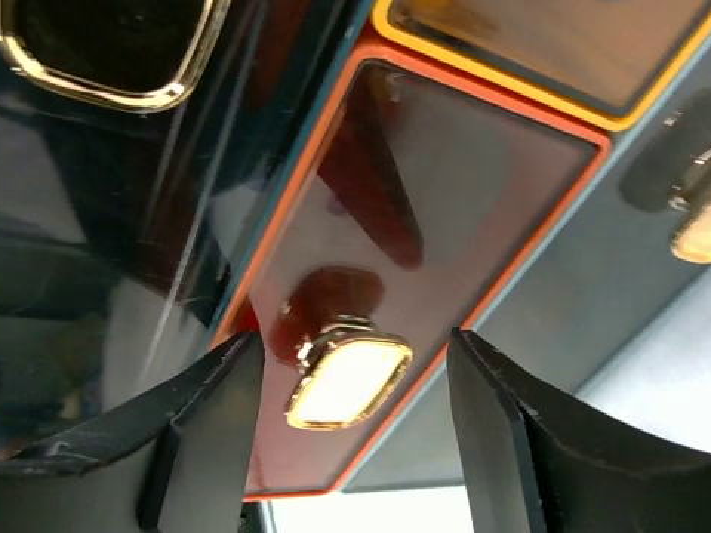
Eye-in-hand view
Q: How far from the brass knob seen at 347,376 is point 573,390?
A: 120 millimetres
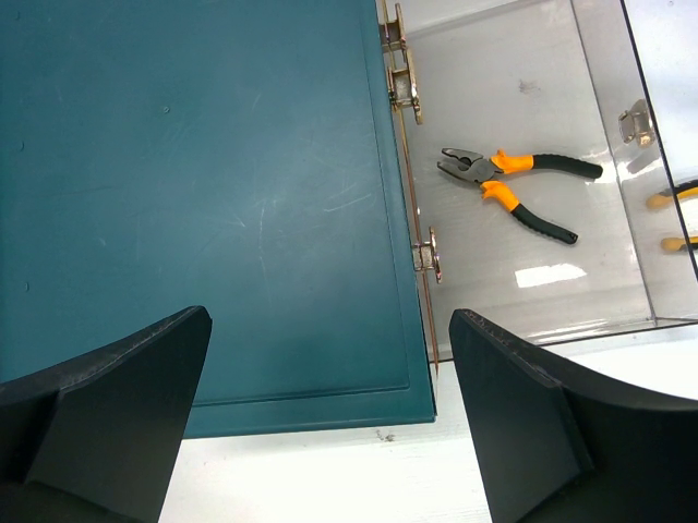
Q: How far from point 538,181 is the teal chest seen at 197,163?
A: 312 millimetres
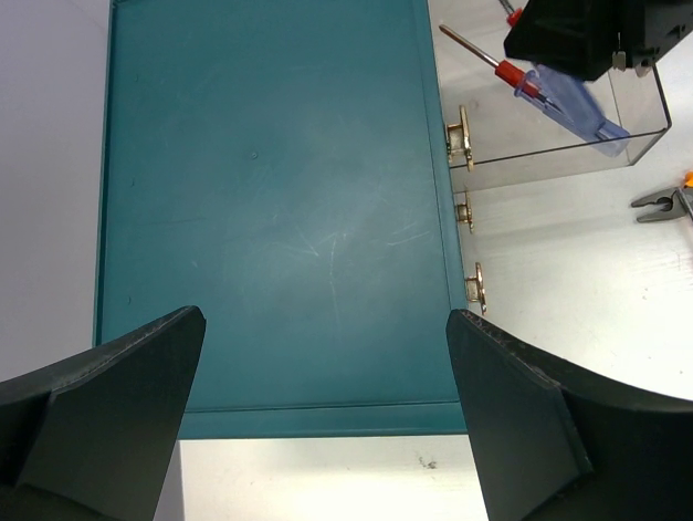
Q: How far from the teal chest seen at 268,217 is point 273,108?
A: 71 millimetres
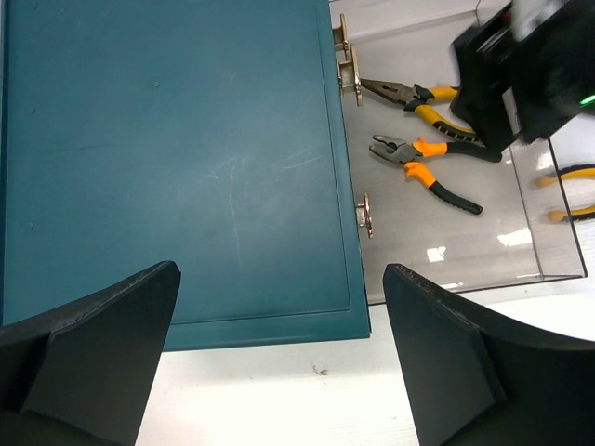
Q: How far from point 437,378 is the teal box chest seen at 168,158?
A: 188 millimetres
